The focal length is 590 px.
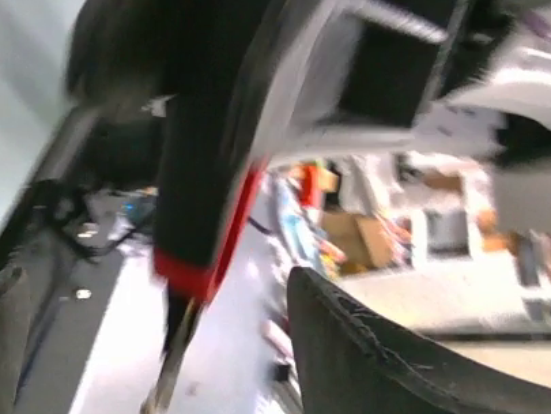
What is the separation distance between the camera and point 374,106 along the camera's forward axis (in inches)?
5.52

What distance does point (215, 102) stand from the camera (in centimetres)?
9.8

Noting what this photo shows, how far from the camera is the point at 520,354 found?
429.2cm

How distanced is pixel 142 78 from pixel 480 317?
458.5cm

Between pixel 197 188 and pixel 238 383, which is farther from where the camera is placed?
pixel 238 383

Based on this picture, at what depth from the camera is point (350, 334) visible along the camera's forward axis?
10.8cm

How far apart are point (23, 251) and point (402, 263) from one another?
13.584ft

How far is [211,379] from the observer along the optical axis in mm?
692

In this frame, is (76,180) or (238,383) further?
(238,383)

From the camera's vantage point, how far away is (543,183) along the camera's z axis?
1.065 metres

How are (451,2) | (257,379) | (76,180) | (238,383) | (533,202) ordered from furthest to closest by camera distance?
(533,202) > (257,379) > (238,383) > (76,180) > (451,2)

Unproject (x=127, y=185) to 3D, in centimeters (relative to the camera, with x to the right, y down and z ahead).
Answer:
(-13.7, -1.9, 52.1)

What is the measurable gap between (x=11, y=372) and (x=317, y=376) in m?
0.071

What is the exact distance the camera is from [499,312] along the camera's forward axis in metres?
4.317

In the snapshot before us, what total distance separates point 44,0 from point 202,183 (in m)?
0.462

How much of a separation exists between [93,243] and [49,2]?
0.218 metres

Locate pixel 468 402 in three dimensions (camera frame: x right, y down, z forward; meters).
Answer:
(0.021, 0.022, 0.071)

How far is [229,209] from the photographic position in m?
0.102

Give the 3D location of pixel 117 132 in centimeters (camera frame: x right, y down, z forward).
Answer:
(-14.5, -6.8, 51.8)

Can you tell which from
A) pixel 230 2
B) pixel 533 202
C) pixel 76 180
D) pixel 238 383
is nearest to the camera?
pixel 230 2

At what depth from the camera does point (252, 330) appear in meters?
0.819

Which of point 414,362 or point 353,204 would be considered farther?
point 353,204
